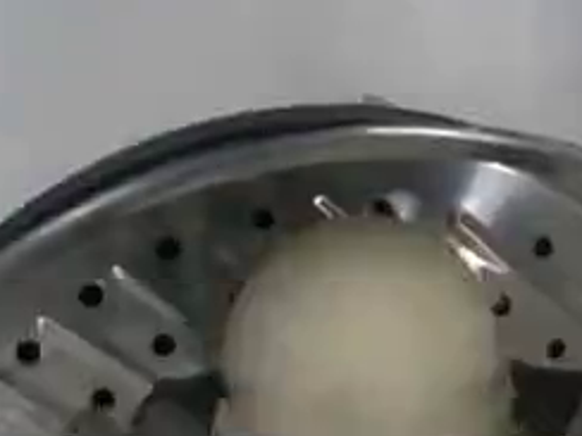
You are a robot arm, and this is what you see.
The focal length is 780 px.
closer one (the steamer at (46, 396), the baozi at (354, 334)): the baozi
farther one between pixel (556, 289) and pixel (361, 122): pixel (556, 289)
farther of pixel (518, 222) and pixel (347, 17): pixel (347, 17)
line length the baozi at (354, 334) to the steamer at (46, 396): 9cm
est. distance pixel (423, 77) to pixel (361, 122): 24cm
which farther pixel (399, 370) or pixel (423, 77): pixel (423, 77)
